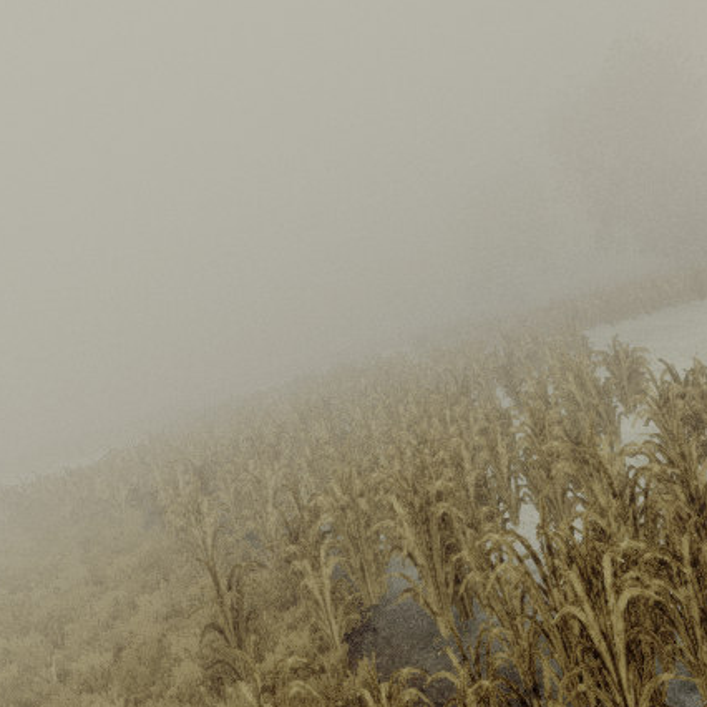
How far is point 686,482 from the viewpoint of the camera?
5.38 meters

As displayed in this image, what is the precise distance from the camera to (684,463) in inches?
242

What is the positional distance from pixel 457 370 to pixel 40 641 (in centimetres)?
1553

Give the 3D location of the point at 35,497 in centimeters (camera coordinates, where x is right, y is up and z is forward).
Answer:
(-1186, -518, 2102)

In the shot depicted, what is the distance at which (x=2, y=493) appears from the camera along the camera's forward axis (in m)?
22.4

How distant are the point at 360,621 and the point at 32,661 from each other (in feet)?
16.6

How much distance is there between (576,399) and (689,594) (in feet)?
24.5

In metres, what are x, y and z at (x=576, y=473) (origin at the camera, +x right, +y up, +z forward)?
(2.82, -1.45, 6.85)

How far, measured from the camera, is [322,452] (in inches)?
489

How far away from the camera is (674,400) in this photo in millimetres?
8394

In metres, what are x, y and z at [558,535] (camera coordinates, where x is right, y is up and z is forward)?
(1.72, -1.48, 4.64)

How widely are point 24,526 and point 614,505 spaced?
21845mm

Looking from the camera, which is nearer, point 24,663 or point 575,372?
point 24,663

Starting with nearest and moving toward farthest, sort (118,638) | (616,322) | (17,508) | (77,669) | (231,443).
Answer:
1. (77,669)
2. (118,638)
3. (231,443)
4. (17,508)
5. (616,322)

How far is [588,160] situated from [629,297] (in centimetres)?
1840

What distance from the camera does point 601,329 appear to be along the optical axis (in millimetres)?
28372

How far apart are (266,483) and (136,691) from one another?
4.87 meters

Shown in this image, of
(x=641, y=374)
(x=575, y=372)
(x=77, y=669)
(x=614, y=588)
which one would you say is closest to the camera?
(x=614, y=588)

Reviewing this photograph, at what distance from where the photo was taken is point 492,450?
30.0 ft

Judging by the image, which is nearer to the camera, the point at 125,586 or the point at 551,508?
the point at 551,508

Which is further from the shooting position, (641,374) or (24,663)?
(641,374)
